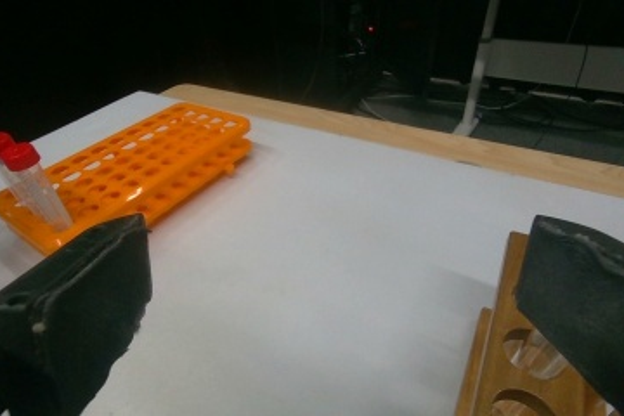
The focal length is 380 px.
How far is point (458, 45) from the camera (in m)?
1.89
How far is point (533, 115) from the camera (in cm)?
174.3
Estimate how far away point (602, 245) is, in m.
0.07
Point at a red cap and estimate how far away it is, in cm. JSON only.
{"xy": [19, 156], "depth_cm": 25.2}
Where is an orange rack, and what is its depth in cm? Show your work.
Position in the image: (144, 169)
Edge pixels: (20, 234), (249, 123)
Apparent size = sqrt((249 - 20)**2 + (234 - 123)**2) = 254 px
Physical size ~ 24.1 cm
Depth = focal length * physical size / apparent size = 380 * 24.1 / 254 = 36.1 cm
